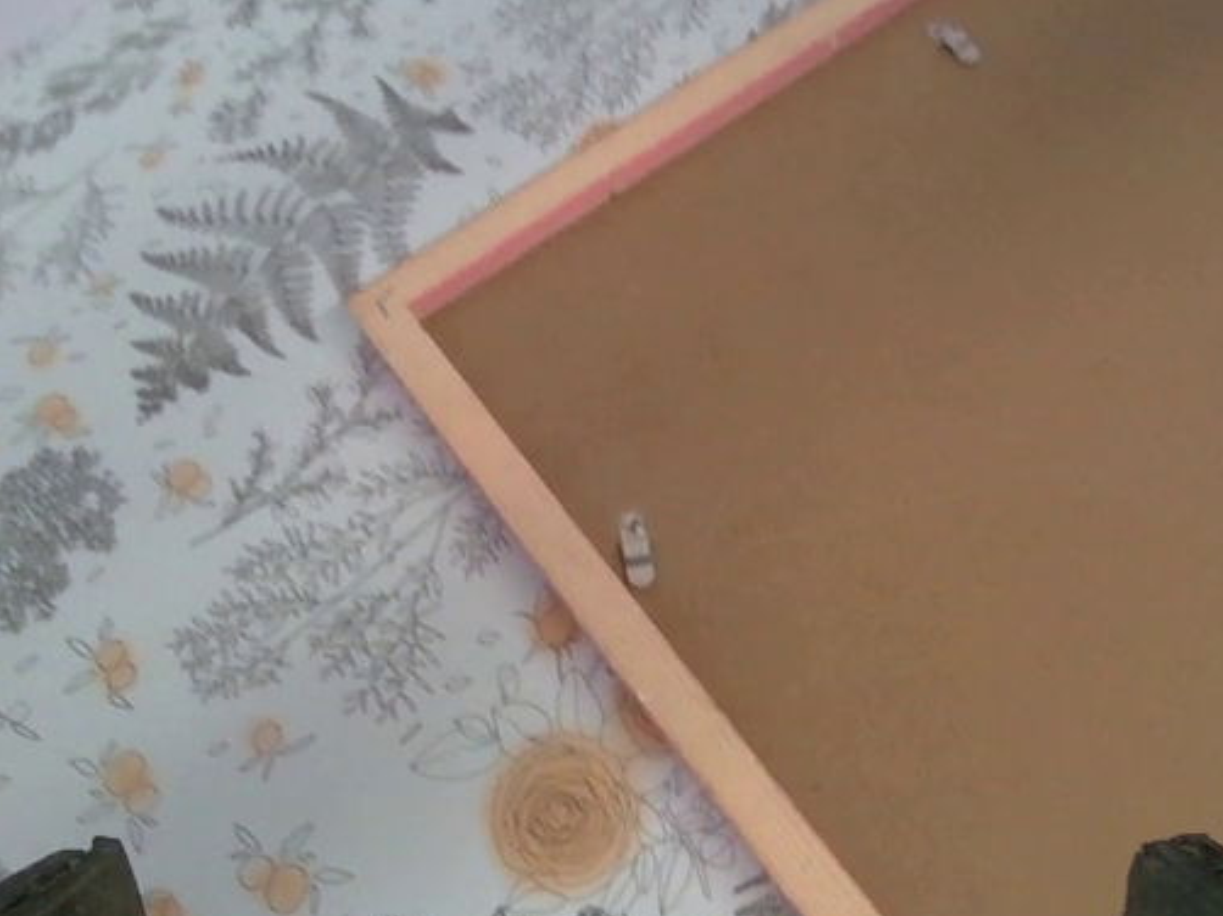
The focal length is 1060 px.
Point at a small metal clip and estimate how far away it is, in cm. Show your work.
Position in the image: (634, 542)
Endpoints: (628, 512), (643, 589)
Apparent size = sqrt((643 - 628)^2 + (589 - 512)^2) = 78 px
True size ≈ 2.3 cm
Distance from the camera = focal length * true size / apparent size = 1060 * 2.3 / 78 = 31.3 cm
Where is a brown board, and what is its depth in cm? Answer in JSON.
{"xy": [1085, 359], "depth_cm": 30.7}
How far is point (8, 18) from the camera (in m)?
0.42
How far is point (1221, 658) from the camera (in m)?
0.27
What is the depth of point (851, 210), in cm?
33.8
